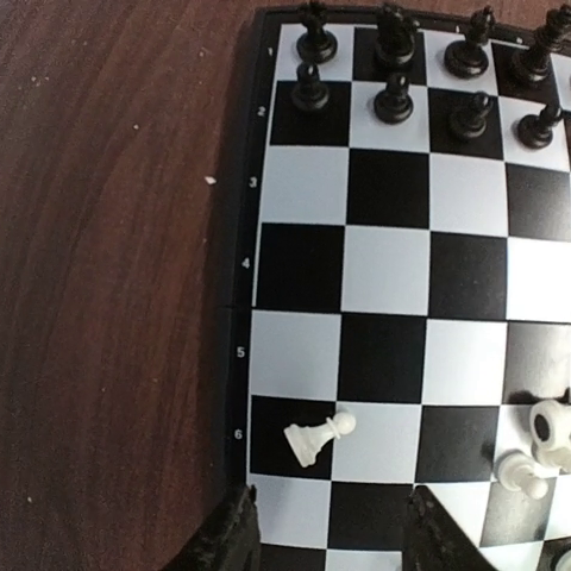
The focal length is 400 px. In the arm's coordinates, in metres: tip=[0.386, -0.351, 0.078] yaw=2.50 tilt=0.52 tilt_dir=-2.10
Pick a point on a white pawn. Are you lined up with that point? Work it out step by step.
White pawn: pixel (306, 439)
Where the gripper would land: (339, 451)
Error right in the picture ≈ -0.010 m
Error up in the picture ≈ 0.008 m
Picture right, in the arm's axes = (cos(yaw), sin(yaw)) = (cos(2.50), sin(2.50)) = (-0.801, 0.598)
Picture up, in the arm's axes = (-sin(yaw), cos(yaw)) = (-0.598, -0.801)
Move = error right × picture right + error up × picture up = -0.010 × (-0.801, 0.598) + 0.008 × (-0.598, -0.801) = (0.003, -0.012) m
New position = tip + move = (0.386, -0.351) + (0.003, -0.012) = (0.389, -0.363) m
Length of the move = √(0.003² + (-0.012)²) = 0.012 m
Lined up (within 0.02 m)? 0.012 < 0.02, so yes
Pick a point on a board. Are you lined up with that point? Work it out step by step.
Board: pixel (432, 284)
Where the gripper would land: (339, 451)
Error right in the picture ≈ 0.035 m
Error up in the picture ≈ 0.062 m
Picture right, in the arm's axes = (cos(yaw), sin(yaw)) = (cos(2.50), sin(2.50)) = (-0.801, 0.598)
Picture up, in the arm's axes = (-sin(yaw), cos(yaw)) = (-0.598, -0.801)
Move = error right × picture right + error up × picture up = 0.035 × (-0.801, 0.598) + 0.062 × (-0.598, -0.801) = (-0.065, -0.029) m
New position = tip + move = (0.386, -0.351) + (-0.065, -0.029) = (0.321, -0.380) m
Length of the move = √((-0.065)² + (-0.029)²) = 0.071 m
Lined up (within 0.02 m)? 0.071 ≥ 0.02, so no
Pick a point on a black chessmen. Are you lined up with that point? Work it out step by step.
Black chessmen: pixel (466, 60)
Where the gripper would land: (339, 451)
Error right in the picture ≈ 0.054 m
Error up in the picture ≈ 0.154 m
Picture right, in the arm's axes = (cos(yaw), sin(yaw)) = (cos(2.50), sin(2.50)) = (-0.801, 0.598)
Picture up, in the arm's axes = (-sin(yaw), cos(yaw)) = (-0.598, -0.801)
Move = error right × picture right + error up × picture up = 0.054 × (-0.801, 0.598) + 0.154 × (-0.598, -0.801) = (-0.135, -0.091) m
New position = tip + move = (0.386, -0.351) + (-0.135, -0.091) = (0.251, -0.442) m
Length of the move = √((-0.135)² + (-0.091)²) = 0.163 m
Lined up (within 0.02 m)? 0.163 ≥ 0.02, so no
